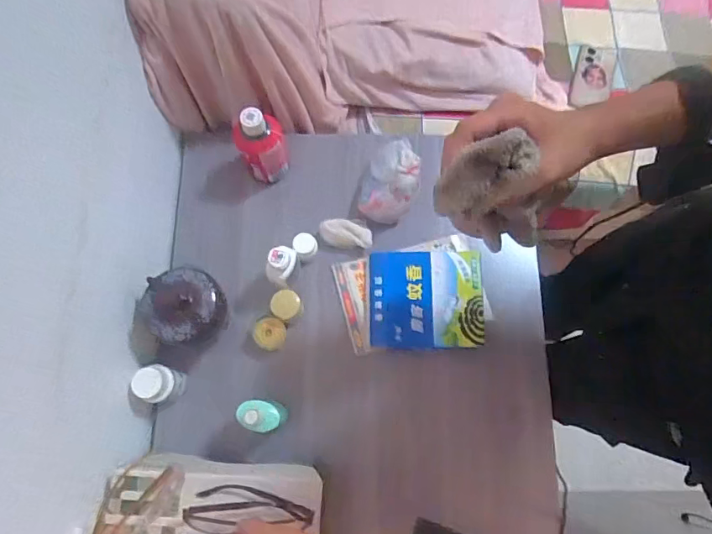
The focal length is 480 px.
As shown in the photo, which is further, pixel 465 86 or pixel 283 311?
pixel 465 86

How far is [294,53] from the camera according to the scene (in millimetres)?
752

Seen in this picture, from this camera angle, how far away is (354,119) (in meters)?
0.962

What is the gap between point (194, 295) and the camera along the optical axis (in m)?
0.600

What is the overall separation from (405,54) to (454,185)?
64.8cm

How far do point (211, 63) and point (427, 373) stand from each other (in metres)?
0.552

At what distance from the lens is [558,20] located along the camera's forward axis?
1.099 m

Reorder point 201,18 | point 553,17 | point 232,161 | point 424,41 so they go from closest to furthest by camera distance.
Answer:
1. point 201,18
2. point 232,161
3. point 424,41
4. point 553,17

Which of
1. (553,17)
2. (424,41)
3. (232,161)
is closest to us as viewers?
(232,161)

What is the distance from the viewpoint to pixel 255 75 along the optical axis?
73.1cm

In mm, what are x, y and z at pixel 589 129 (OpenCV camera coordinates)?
(190, -111, 390)

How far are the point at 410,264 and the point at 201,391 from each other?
1.141ft

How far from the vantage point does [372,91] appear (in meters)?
0.950

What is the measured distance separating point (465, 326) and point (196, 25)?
1.829ft

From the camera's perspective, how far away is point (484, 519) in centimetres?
65.7

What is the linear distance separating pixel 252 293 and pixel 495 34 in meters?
0.685

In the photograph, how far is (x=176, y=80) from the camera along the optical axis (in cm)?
71.9

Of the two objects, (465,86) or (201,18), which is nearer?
(201,18)

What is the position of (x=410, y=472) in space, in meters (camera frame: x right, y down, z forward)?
(0.076, 0.287, 0.673)

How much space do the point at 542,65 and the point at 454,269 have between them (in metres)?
0.562

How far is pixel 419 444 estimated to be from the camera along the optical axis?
68.2cm

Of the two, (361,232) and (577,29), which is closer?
(361,232)

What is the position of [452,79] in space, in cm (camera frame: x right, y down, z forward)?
(19.0, -36.8, 94.4)
